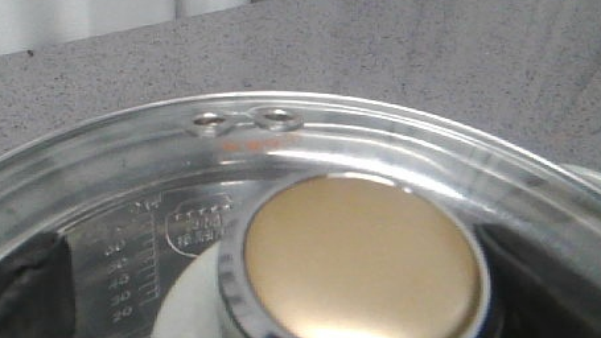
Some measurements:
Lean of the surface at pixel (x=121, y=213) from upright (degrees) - 29 deg
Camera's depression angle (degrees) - 42 deg
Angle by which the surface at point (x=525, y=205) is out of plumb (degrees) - 54 deg
